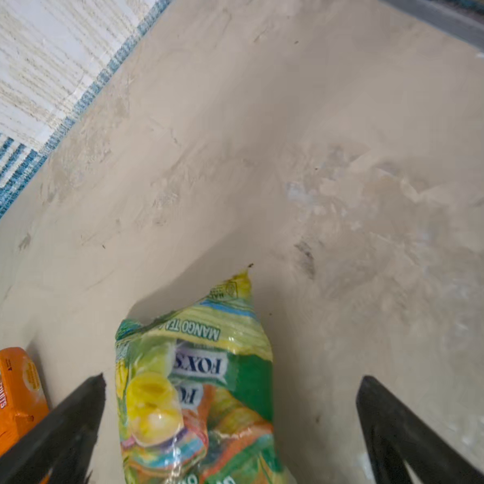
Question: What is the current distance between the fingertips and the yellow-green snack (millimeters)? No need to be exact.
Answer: 45

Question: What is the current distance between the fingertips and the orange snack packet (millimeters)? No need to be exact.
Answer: 232

